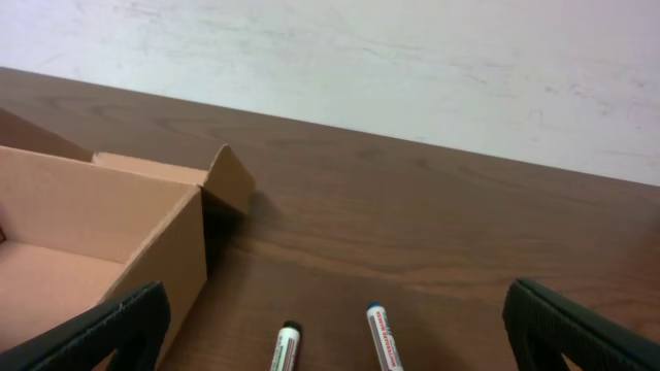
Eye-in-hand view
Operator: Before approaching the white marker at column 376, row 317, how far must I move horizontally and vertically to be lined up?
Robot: For a straight-on approach to the white marker at column 376, row 317, shift the end effector 3.9 cm to the right and 13.5 cm down.
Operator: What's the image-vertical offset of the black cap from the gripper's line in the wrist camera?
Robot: According to the wrist camera, the black cap sits relative to the claw's center line at 14.0 cm down.
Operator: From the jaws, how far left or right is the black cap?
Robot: The TCP must translate sideways to align with the black cap, by 3.0 cm to the left.
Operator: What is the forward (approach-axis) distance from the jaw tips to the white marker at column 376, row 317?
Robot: Measured along the approach axis, the fingertips are short of the white marker at column 376, row 317 by 12.5 cm.
